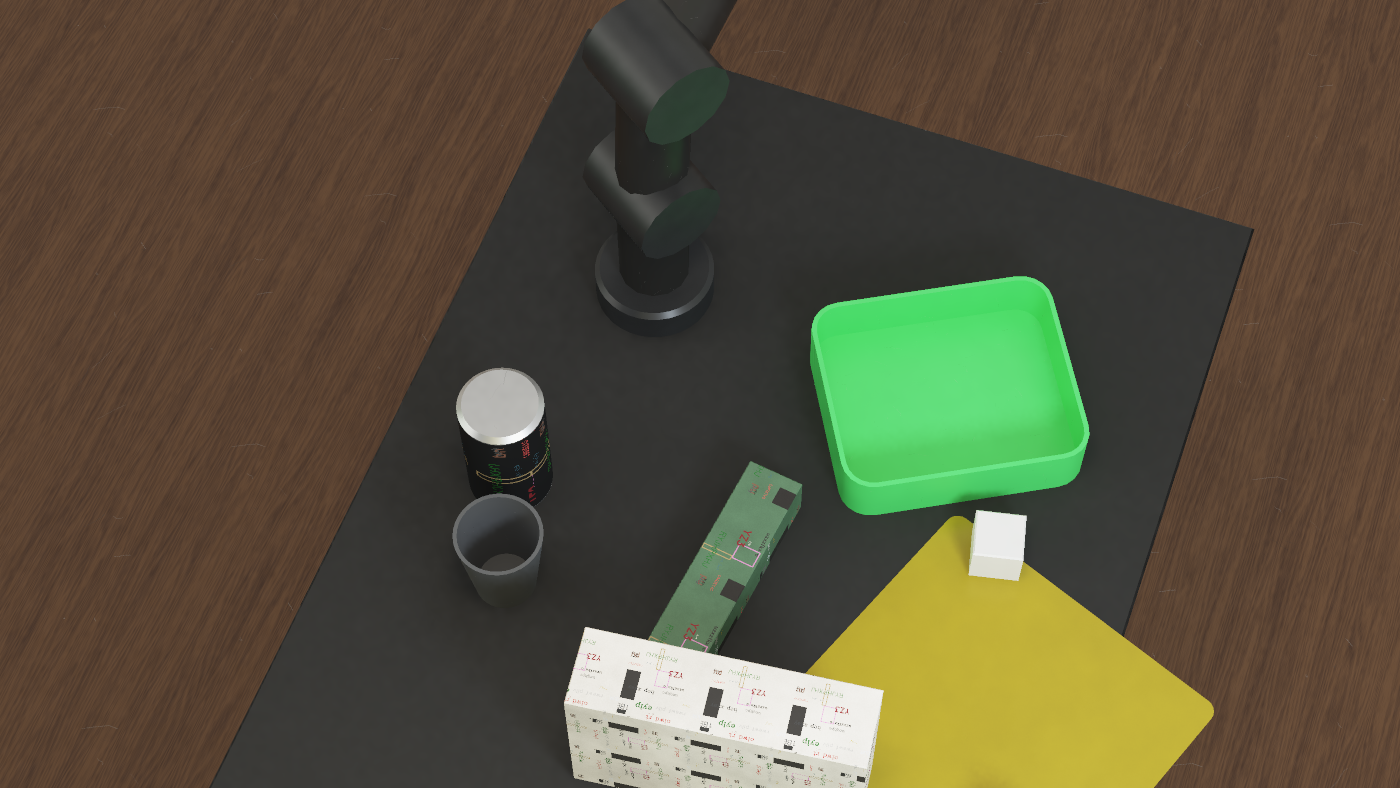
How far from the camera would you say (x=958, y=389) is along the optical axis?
2.01 meters

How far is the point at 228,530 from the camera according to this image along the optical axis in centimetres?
274.7

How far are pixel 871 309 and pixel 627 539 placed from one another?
271 millimetres

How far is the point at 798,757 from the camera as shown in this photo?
1711 mm

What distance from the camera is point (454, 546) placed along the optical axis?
1.86 meters

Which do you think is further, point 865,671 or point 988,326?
point 988,326

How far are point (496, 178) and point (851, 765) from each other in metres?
1.41

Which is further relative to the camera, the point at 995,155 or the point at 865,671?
the point at 995,155

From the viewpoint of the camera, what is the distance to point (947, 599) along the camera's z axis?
75.61 inches

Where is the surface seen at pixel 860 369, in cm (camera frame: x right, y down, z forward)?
(12.9, -2.0, 201.8)

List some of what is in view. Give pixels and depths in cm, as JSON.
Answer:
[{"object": "cup", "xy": [500, 547], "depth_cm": 193.0}, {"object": "can", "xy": [505, 435], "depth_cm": 185.4}]

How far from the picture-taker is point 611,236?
6.714 ft

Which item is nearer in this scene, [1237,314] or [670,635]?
[670,635]

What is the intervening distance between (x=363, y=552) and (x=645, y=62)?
1.493 ft

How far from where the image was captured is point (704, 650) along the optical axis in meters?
1.86

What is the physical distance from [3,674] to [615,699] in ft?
3.82

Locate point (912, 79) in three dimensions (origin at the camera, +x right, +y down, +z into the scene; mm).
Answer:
(258, -382, 3042)

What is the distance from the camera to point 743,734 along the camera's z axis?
1712 millimetres
